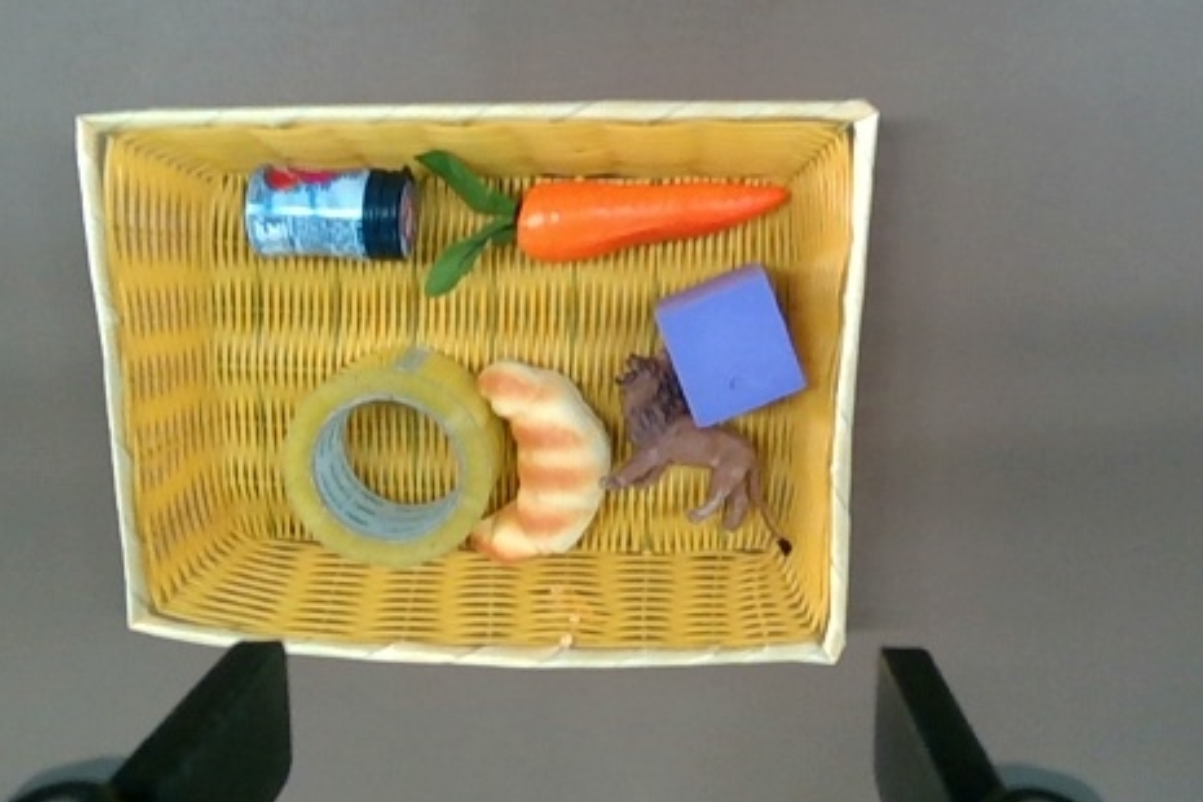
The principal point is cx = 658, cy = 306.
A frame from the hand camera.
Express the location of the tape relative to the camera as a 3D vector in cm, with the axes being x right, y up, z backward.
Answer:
(-16.8, -11.4, -54.5)
